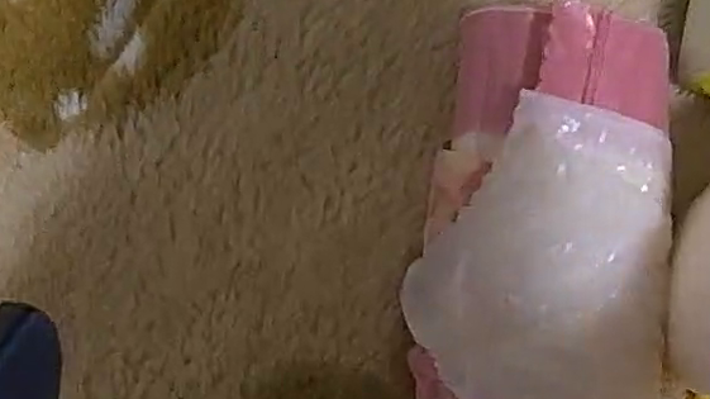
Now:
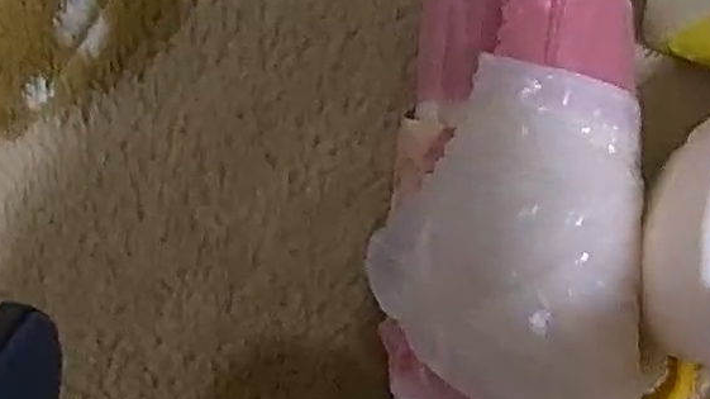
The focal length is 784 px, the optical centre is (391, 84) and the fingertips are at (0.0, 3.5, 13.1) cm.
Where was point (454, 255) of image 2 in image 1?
[487, 288]
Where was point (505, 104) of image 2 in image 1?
[543, 141]
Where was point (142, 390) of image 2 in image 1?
out of view
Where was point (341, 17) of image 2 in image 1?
[379, 45]
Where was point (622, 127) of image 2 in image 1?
[655, 165]
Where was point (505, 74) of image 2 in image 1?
[545, 111]
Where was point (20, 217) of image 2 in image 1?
[50, 229]
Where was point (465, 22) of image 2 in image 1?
[506, 57]
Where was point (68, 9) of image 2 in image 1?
[104, 23]
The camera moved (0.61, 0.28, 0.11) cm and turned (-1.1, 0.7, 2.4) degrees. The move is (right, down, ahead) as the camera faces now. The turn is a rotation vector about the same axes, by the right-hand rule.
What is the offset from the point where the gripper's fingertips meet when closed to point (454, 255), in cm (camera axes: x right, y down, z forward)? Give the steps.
Match in image 1: (487, 288)
Lens distortion: too large to triangulate
Estimated depth ≈ 13.0 cm
Right of the camera = (x - centre x) × depth / focal length = (454 - 391) × 13.0 / 784 = 1.0 cm
Down from the camera = (y - centre y) × depth / focal length = (255 - 84) × 13.0 / 784 = 2.8 cm
From the fingertips = (right, down, depth) - fingertips = (1.0, 2.8, 13.0) - (0.0, 3.5, 13.1) = (1.0, -0.7, -0.1) cm
Between the fingers? yes
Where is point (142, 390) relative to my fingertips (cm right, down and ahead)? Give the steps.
Match in image 1: out of view, so can't triangulate
Estimated depth ≈ 14.3 cm
Right of the camera ≈ -5.0 cm
Down from the camera ≈ 6.2 cm
From the fingertips = (right, down, depth) - fingertips = (-5.0, 6.2, 14.3) - (0.0, 3.5, 13.1) = (-5.0, 2.7, 1.2) cm
Between the fingers? no
